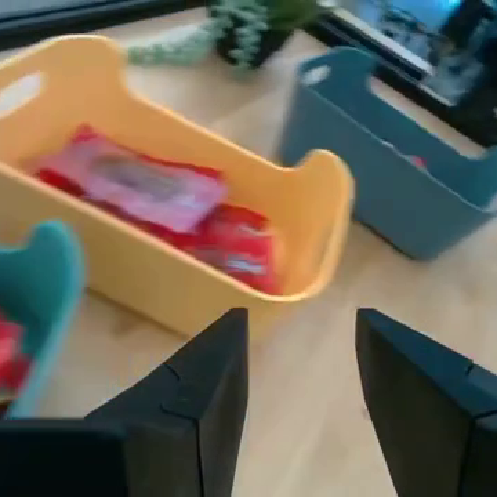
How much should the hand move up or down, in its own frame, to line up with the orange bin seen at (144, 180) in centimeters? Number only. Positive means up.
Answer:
0.2
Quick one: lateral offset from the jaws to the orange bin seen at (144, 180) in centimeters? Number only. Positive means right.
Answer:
-8.8
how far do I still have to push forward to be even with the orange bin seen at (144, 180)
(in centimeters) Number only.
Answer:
18.7
